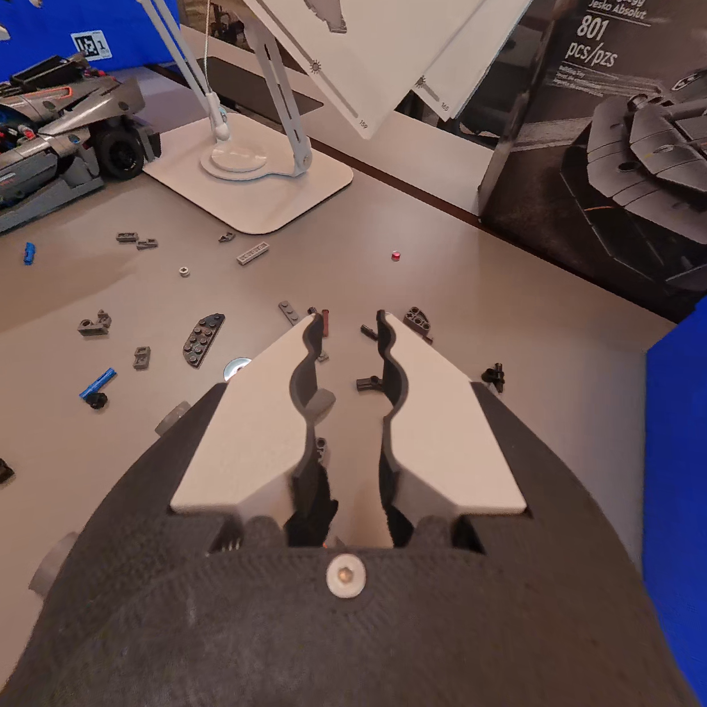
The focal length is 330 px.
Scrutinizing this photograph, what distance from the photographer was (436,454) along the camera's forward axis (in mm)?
74

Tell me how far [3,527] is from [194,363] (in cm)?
12.4

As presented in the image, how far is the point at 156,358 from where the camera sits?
0.233m

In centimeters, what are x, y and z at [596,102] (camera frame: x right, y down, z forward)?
(17.7, -18.5, 24.1)

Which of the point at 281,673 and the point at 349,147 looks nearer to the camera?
the point at 281,673

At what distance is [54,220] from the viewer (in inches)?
11.80

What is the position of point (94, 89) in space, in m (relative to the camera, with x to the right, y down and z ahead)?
(-0.249, -0.254, 0.309)

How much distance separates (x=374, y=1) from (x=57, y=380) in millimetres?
295

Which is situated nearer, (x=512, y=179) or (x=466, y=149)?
(x=512, y=179)

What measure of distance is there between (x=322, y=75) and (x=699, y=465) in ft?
0.975

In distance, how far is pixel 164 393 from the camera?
219 mm

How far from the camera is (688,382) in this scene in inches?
8.31

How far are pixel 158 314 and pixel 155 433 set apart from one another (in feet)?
0.321

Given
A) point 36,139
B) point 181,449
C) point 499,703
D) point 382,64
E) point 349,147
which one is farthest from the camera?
point 349,147

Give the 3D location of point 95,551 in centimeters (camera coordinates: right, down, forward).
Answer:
(-4.3, 3.3, 5.5)

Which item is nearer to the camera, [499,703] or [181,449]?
[499,703]

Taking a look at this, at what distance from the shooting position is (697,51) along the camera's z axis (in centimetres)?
19.9

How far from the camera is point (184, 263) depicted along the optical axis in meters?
0.285

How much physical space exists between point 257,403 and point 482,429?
0.186 ft

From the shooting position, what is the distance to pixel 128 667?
1.62 inches

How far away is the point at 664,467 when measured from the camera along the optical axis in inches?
7.94

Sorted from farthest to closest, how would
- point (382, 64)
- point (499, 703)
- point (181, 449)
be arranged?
1. point (382, 64)
2. point (181, 449)
3. point (499, 703)

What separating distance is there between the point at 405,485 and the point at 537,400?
21.0 centimetres
